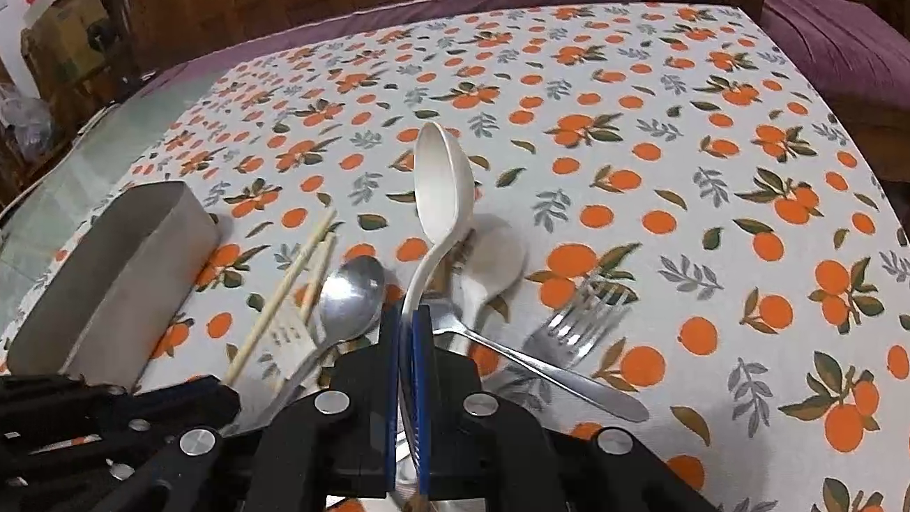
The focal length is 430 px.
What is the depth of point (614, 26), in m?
0.425
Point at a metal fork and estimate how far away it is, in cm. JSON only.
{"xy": [595, 310], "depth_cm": 19.5}
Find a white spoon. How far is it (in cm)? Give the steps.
Location: (494, 266)
Edges: (463, 266), (515, 282)
Apparent size = √((515 - 463)² + (282 - 266)²) = 54 px
True size ≈ 2.9 cm
Depth = focal length · true size / apparent size = 430 · 2.9 / 54 = 23.1 cm
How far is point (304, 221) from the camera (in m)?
0.316
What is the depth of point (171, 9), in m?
1.538
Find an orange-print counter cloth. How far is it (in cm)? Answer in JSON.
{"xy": [653, 146], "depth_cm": 26.6}
